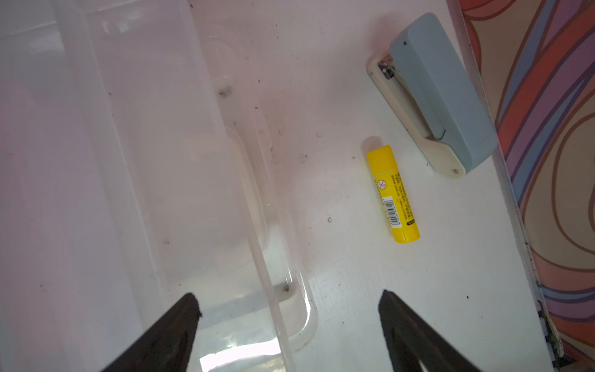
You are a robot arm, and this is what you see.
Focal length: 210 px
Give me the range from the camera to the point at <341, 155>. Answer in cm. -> The estimated depth of the point at <341, 155> from the camera is 24 cm.
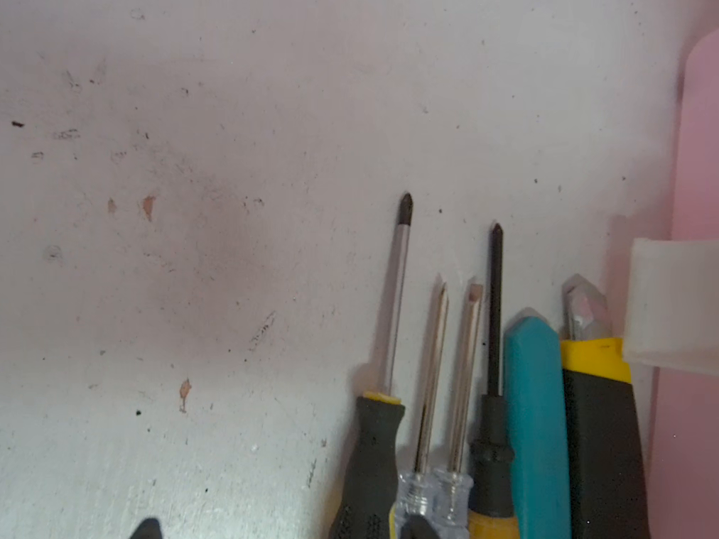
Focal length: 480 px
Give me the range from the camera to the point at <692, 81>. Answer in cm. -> The estimated depth of the point at <692, 81> from the camera is 26 cm.
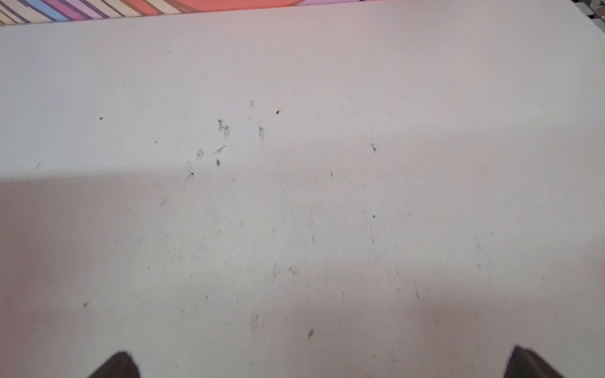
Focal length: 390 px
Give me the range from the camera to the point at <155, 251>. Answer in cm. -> The estimated depth of the point at <155, 251> from the camera is 21 cm.
